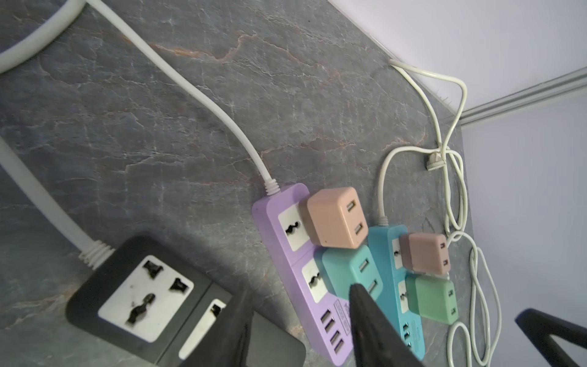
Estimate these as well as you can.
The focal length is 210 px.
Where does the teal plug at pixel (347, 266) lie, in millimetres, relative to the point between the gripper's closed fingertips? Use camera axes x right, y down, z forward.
(39, 10, 62)
